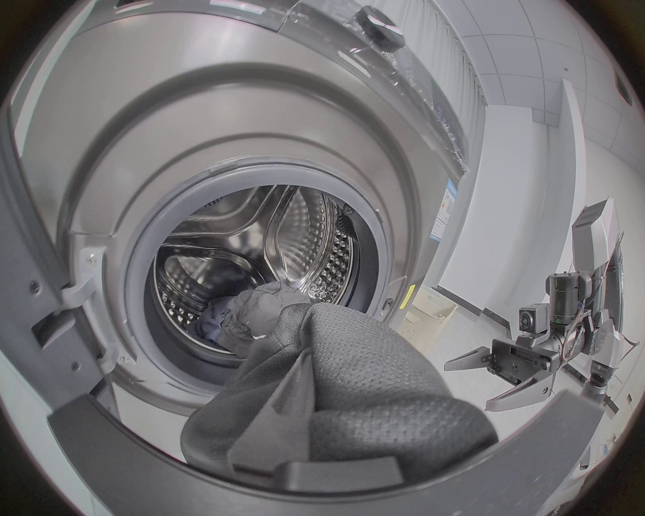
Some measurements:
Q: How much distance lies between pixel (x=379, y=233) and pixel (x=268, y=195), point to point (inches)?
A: around 11.5 in
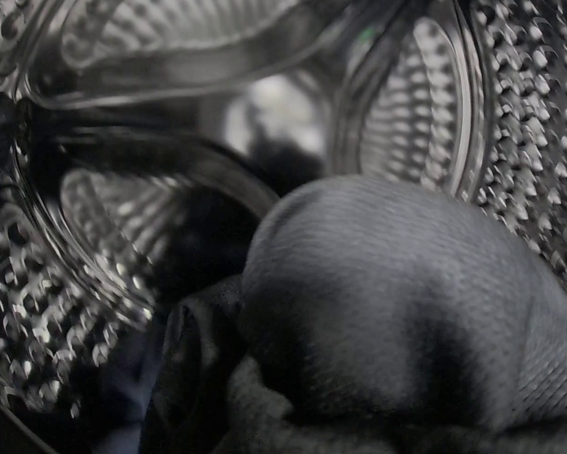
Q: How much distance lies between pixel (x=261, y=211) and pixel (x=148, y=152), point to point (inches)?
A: around 3.9 in
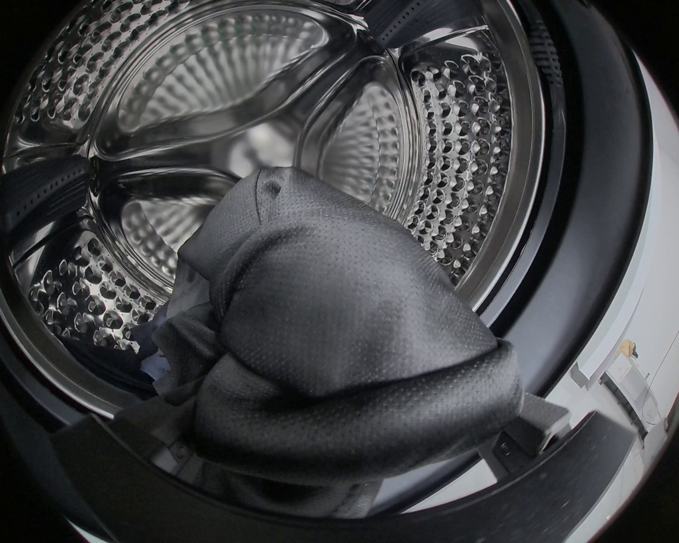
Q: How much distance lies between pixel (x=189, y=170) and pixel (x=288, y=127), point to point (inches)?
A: around 4.9 in
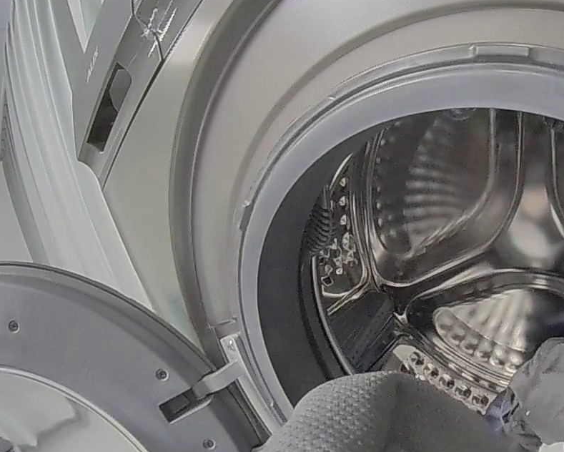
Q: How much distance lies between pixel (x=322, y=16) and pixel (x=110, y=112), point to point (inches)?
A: around 9.0 in
